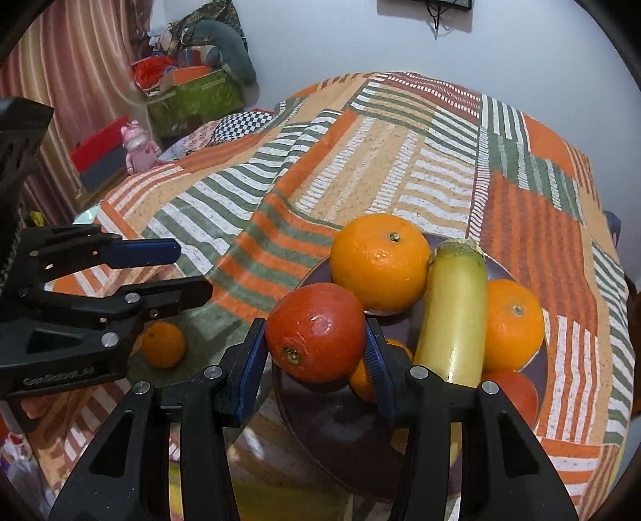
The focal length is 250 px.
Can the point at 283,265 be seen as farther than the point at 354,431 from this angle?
Yes

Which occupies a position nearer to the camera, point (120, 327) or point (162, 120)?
point (120, 327)

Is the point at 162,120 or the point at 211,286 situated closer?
the point at 211,286

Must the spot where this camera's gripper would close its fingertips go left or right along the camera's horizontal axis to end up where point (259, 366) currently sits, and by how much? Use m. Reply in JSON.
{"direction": "left", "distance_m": 0.022}

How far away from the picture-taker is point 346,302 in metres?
0.104

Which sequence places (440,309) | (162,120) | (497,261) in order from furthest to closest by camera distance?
1. (162,120)
2. (497,261)
3. (440,309)

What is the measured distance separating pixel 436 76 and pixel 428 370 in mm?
1216

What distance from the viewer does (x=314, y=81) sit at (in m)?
1.038

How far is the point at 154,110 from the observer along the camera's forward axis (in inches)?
39.79

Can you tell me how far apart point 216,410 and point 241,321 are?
113 millimetres

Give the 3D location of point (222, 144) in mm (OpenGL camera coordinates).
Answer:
(-156, 210, -374)

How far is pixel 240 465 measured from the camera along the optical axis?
0.347 feet

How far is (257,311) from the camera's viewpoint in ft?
0.580

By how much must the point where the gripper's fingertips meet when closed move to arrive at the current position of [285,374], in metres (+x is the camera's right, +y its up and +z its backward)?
(-0.017, -0.026, -0.003)

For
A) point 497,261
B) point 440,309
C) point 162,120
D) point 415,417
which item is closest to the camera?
point 415,417

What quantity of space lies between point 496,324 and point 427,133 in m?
0.278

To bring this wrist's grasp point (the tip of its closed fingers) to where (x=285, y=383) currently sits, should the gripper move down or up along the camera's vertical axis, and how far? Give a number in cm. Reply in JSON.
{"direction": "down", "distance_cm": 3.1}

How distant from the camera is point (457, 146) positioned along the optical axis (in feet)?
0.885

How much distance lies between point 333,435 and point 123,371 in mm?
107

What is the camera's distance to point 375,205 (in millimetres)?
233

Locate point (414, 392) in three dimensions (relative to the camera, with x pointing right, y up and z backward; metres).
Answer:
(0.033, -0.041, -0.068)

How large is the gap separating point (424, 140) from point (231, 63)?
1318mm

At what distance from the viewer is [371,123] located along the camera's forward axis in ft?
0.947

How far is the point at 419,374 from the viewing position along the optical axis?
0.072 meters

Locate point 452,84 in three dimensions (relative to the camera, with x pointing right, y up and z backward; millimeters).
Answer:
(275, 358, -332)

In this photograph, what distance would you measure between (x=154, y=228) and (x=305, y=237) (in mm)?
167

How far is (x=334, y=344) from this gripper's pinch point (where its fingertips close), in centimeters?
3.7
